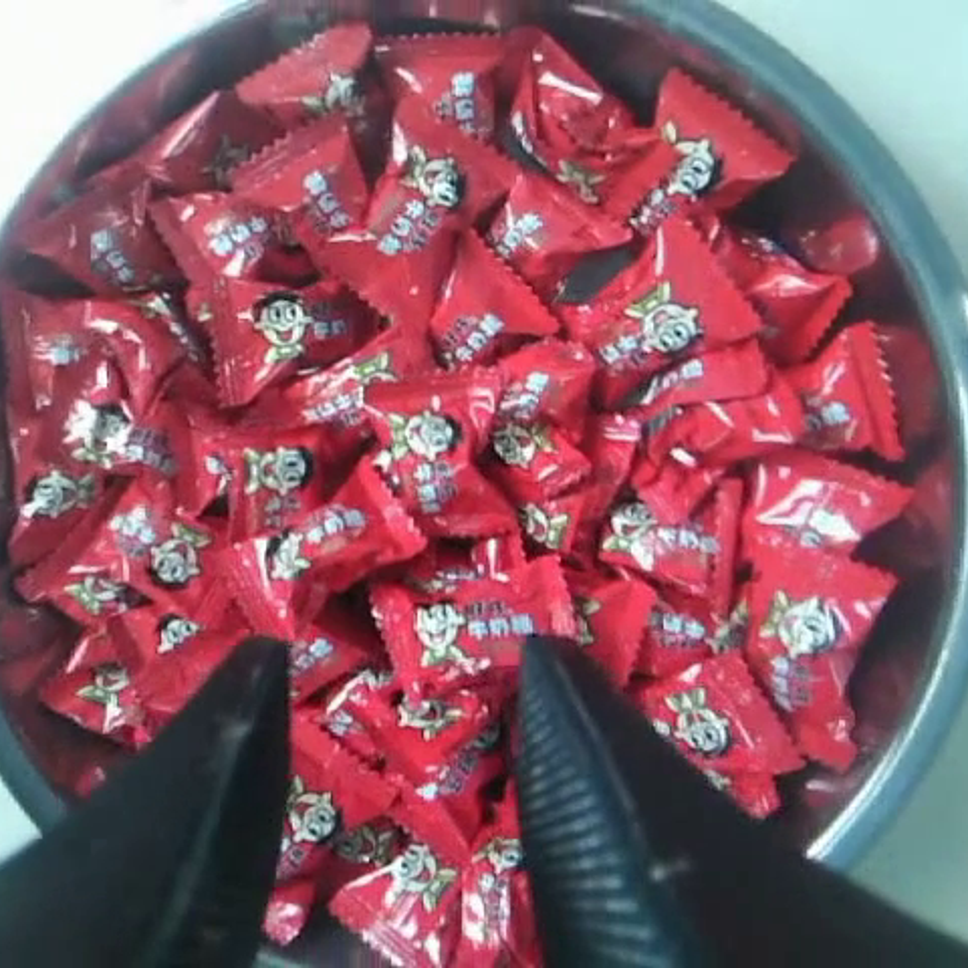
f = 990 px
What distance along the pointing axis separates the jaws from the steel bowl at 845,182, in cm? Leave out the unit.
9.1
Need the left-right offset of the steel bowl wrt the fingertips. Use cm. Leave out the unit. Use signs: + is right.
+8.3
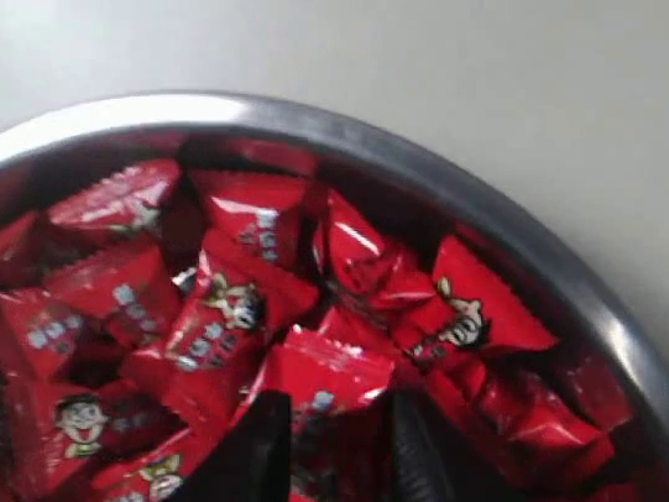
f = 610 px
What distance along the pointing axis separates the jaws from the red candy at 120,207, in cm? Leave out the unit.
3.5
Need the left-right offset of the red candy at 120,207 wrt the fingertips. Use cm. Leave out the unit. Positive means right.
-5.0
